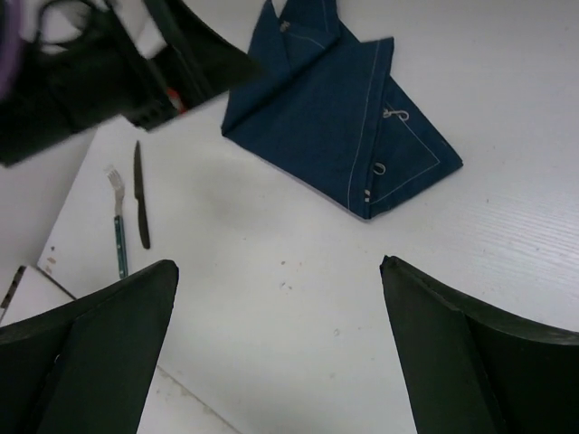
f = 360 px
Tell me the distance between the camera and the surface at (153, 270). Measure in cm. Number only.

12.6

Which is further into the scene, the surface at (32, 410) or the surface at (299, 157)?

surface at (299, 157)

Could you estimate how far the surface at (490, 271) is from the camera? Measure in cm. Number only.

34.3

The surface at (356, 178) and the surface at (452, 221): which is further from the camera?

surface at (356, 178)

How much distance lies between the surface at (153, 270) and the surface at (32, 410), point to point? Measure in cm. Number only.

6.2

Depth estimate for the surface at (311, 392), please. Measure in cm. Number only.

39.7

